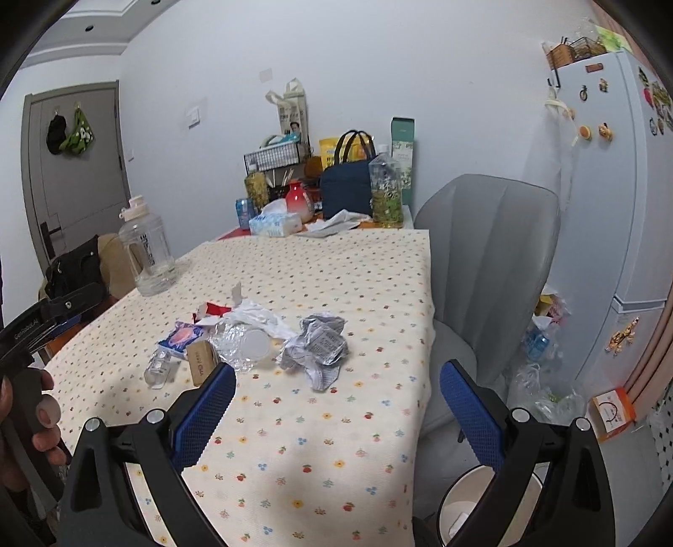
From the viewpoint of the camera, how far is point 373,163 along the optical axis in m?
0.625

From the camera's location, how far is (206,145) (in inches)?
43.63

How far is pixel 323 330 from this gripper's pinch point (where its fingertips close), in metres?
0.107

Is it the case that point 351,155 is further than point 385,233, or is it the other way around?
point 351,155

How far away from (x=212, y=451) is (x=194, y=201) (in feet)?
4.820

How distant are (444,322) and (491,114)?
2.876ft

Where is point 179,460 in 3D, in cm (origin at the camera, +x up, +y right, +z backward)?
(-5.2, -4.8, -5.5)

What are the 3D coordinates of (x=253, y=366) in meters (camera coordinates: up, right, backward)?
(-0.091, -0.097, -0.282)

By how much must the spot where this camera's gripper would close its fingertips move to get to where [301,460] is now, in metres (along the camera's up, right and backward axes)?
(-0.104, -0.030, -0.048)

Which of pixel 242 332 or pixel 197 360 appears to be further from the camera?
pixel 242 332

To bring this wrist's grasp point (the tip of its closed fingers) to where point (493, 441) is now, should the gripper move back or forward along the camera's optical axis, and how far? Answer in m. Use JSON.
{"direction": "back", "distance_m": 0.070}

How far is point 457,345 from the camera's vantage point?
674 millimetres

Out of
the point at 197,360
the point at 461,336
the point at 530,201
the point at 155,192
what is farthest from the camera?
the point at 155,192

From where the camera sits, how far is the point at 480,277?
0.626m

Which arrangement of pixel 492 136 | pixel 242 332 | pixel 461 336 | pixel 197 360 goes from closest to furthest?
pixel 197 360
pixel 242 332
pixel 461 336
pixel 492 136

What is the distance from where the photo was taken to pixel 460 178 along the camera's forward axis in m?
0.684

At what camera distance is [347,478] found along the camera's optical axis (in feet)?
0.525

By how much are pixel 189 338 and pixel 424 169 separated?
102.4 centimetres

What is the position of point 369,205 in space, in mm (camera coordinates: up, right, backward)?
(247, 98, -742)

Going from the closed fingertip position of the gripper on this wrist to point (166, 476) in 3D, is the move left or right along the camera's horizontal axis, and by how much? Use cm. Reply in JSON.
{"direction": "left", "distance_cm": 4.3}

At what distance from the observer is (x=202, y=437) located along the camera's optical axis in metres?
0.071

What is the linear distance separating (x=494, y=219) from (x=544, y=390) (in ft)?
2.262

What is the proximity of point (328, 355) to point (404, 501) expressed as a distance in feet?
0.523

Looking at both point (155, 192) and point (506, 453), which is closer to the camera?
point (506, 453)

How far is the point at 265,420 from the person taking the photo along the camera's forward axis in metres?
0.215

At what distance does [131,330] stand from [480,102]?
1.343 m

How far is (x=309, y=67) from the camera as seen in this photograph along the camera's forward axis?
820 mm
